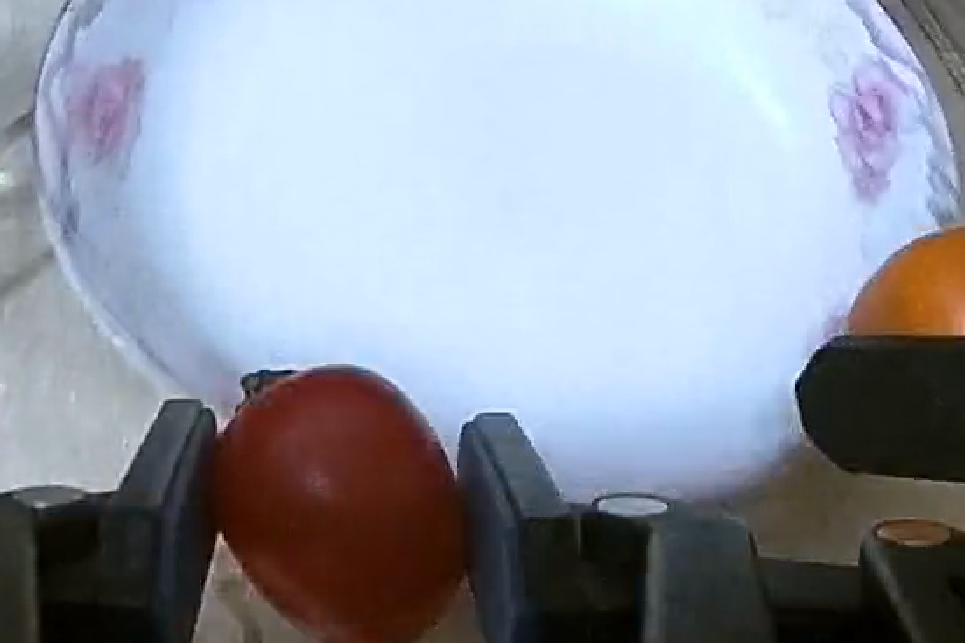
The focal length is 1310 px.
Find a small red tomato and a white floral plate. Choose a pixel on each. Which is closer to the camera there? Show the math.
Small red tomato: at (330, 489), depth ≈ 13.9 cm
White floral plate: at (486, 109), depth ≈ 28.1 cm
Compare the depths: 13.9 < 28.1
Closer to the camera: small red tomato
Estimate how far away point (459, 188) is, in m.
0.267
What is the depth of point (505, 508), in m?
0.121
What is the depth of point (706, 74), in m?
0.287
